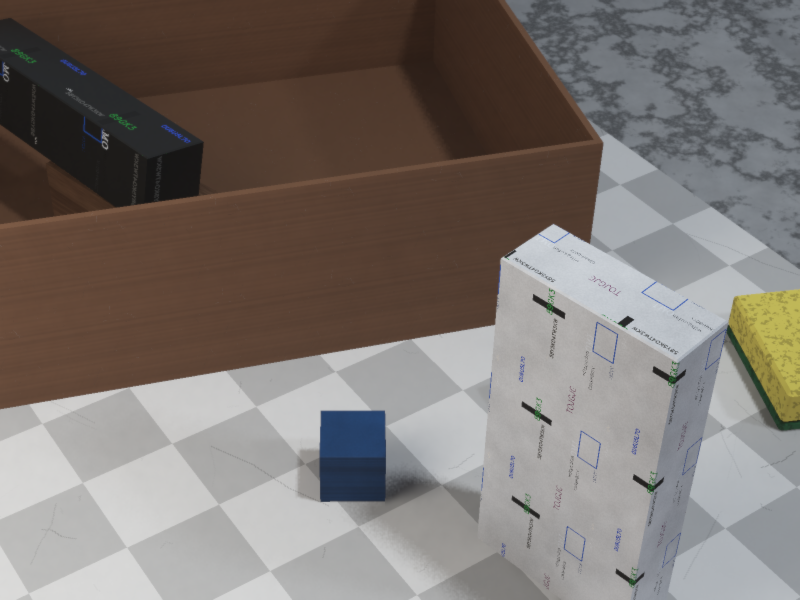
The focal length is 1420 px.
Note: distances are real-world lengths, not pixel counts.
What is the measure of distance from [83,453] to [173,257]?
0.12 m

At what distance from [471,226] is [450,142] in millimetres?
207

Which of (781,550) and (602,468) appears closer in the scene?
(602,468)

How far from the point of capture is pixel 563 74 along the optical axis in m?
2.50

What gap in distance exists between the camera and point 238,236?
74.5 centimetres

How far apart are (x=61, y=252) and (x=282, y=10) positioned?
347 millimetres

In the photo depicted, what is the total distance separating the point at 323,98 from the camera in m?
1.02

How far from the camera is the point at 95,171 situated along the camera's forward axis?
82.8 cm

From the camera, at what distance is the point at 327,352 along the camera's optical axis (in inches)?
32.09

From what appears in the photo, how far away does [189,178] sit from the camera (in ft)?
2.70

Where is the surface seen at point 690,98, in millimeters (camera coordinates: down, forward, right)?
(-347, 2443, 501)

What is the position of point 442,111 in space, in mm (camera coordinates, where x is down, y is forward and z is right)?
(-134, 1010, 30)

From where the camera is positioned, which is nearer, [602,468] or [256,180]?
[602,468]

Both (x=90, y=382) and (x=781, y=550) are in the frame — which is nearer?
(x=781, y=550)

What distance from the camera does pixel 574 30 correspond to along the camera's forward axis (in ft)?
8.58

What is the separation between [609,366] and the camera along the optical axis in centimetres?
57.9

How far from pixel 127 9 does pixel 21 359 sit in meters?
0.31

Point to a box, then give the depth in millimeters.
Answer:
(593, 420), 602 millimeters
